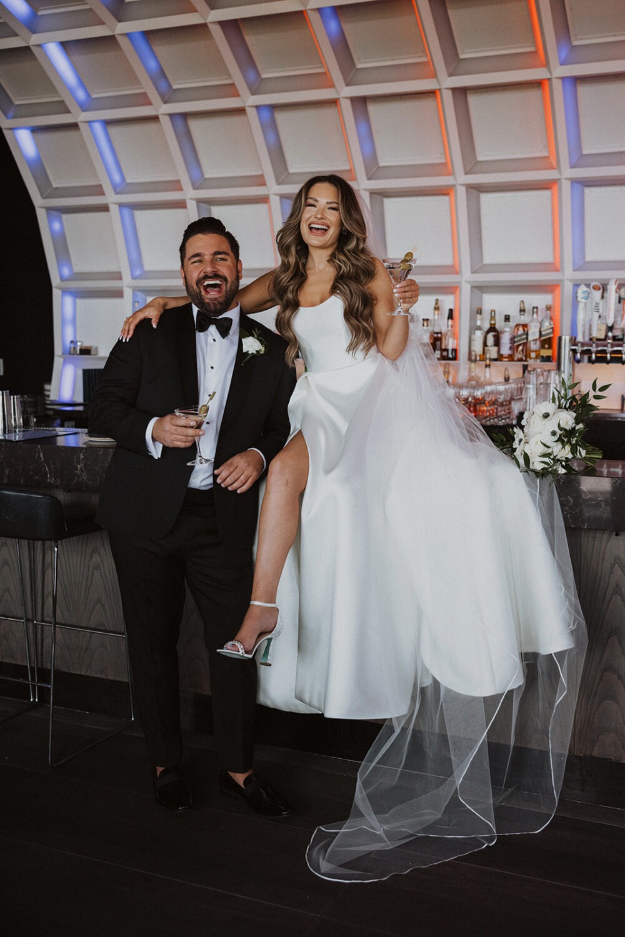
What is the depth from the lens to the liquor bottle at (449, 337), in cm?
616.4
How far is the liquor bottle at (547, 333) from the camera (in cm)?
585.9
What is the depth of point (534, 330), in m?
5.904
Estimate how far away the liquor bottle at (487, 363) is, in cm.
609.2
